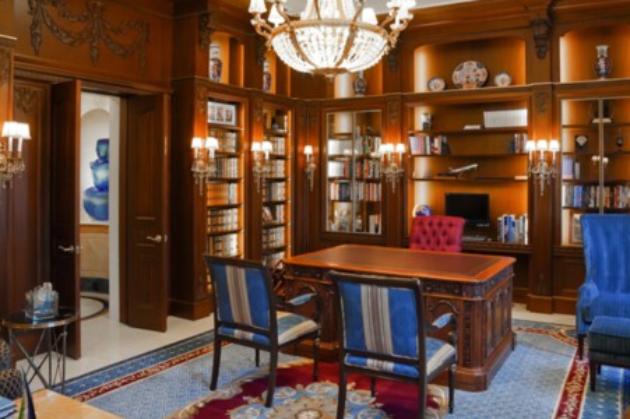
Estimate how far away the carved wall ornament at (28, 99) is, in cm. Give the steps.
Edges: (25, 86), (25, 115)
Actual size: about 23.8 cm
Size in the image = 115 - 86 = 29 px
Focal length: about 560 px
Depth = focal length * actual size / size in the image = 560 * 23.8 / 29 = 459.6 cm
